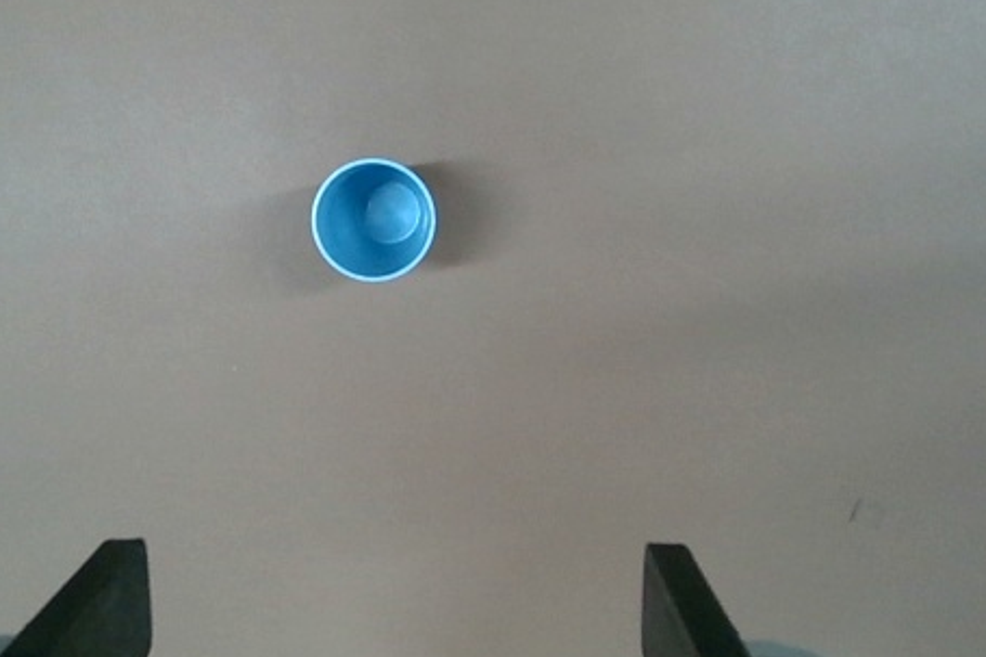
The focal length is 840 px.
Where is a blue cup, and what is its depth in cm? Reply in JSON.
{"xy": [371, 211], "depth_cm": 61.9}
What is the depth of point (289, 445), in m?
0.658
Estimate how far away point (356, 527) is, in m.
0.666
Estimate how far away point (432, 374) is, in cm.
64.9
